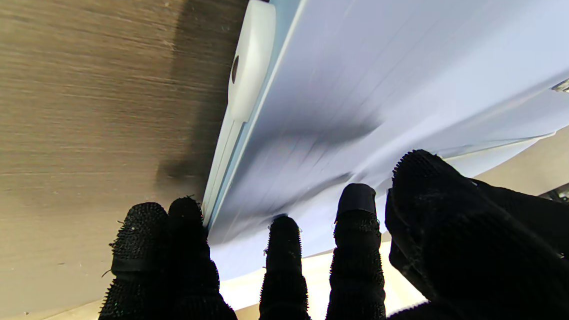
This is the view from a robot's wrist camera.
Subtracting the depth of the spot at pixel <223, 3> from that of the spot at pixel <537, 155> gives two hundred thirty-three millimetres.
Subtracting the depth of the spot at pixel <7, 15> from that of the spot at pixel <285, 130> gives thirty-eight millimetres.
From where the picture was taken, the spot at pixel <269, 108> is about eighty-six millimetres away.
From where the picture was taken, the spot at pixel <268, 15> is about seventy-two millimetres away.
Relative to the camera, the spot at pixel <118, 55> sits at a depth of seventy-five millimetres.
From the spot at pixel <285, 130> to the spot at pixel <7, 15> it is seventy-seven millimetres.
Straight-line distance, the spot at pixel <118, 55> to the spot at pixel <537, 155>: three hundred ninety-seven millimetres.
